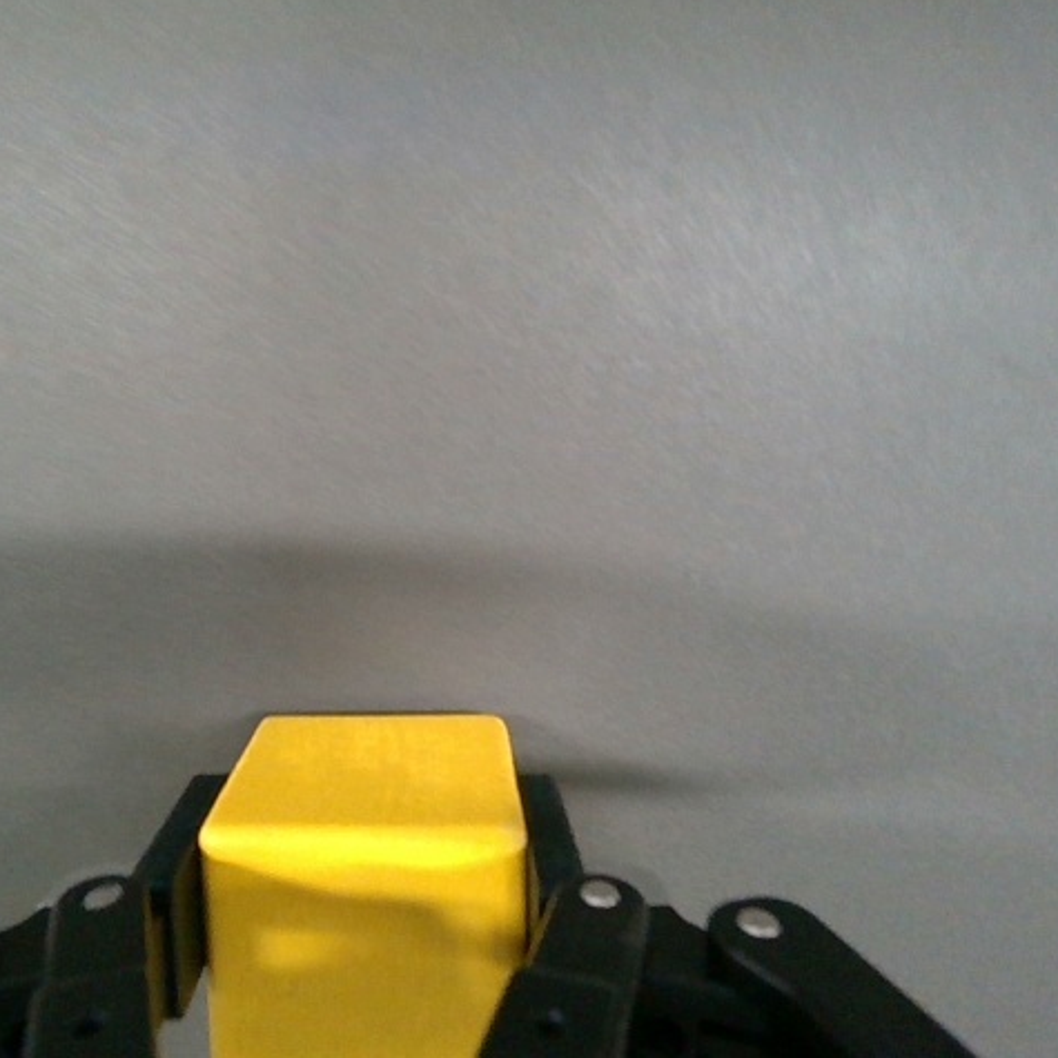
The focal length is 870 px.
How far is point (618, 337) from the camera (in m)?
0.172
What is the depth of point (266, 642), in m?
0.180
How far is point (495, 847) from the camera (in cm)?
12.7
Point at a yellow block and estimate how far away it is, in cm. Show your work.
Pixel: (364, 836)
Opposite edges: (206, 886), (524, 886)
Size in the image = 524 − 206 = 318 px
Actual size ≈ 4.8 cm
Distance = focal length × actual size ÷ size in the image = 870 × 4.8 ÷ 318 = 13.1 cm
